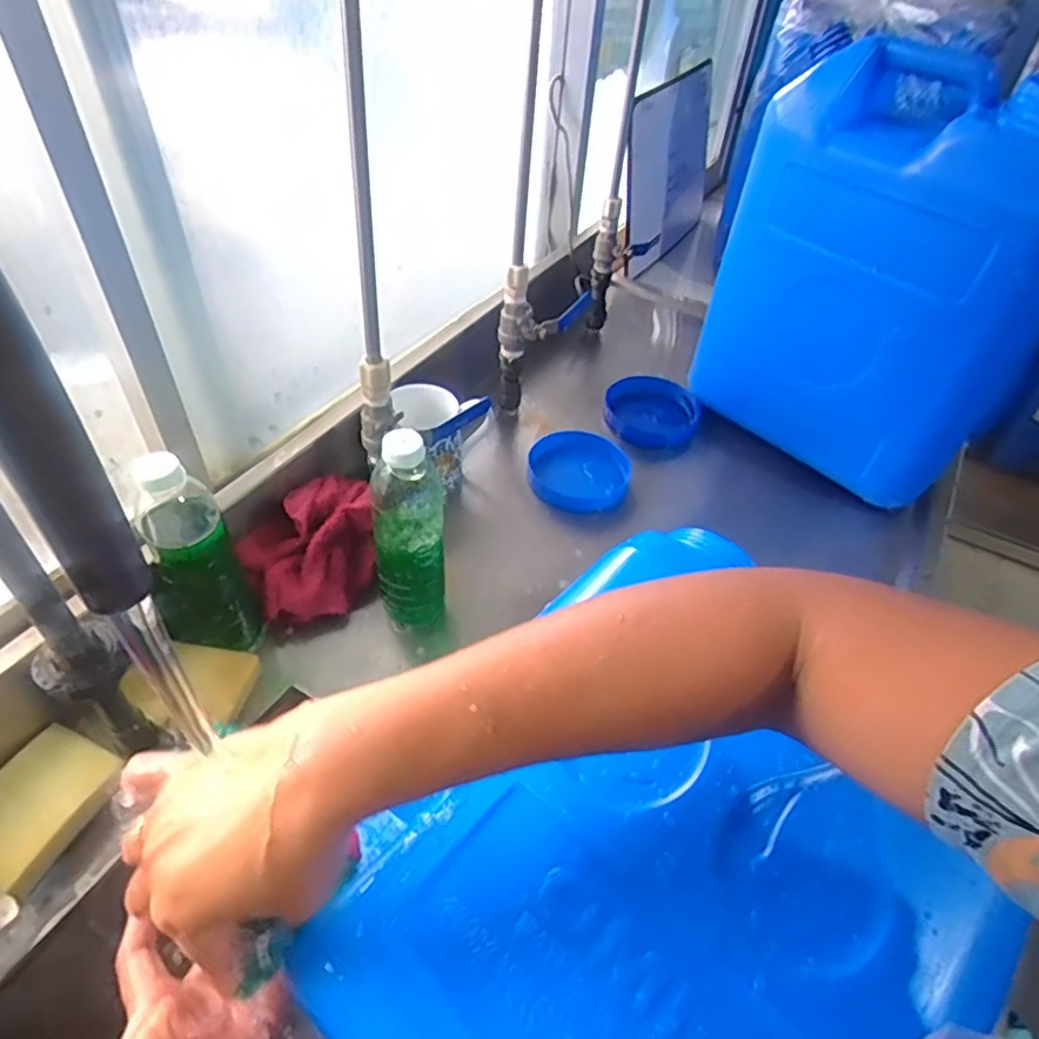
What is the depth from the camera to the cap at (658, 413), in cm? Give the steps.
Opposite edges: (603, 413), (701, 413)
Physical size parallel to the image plane ~ 12.6 cm
Size in the image = 701 - 603 = 98 px
Focal length ~ 680 px
Depth = focal length * physical size / size in the image = 680 * 12.6 / 98 = 87.4 cm
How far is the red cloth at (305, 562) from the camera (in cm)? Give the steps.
Opposite edges: (306, 482), (305, 627)
Physical size parallel to the image plane ~ 14.0 cm
Size in the image = sqrt((306 - 305)**2 + (627 - 482)**2) = 145 px
Depth = focal length * physical size / size in the image = 680 * 14.0 / 145 = 65.7 cm
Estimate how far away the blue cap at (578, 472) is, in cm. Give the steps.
Opposite edges: (527, 472), (631, 472)
Physical size parallel to the image plane ~ 12.0 cm
Size in the image = 631 - 527 = 104 px
Depth = focal length * physical size / size in the image = 680 * 12.0 / 104 = 78.5 cm
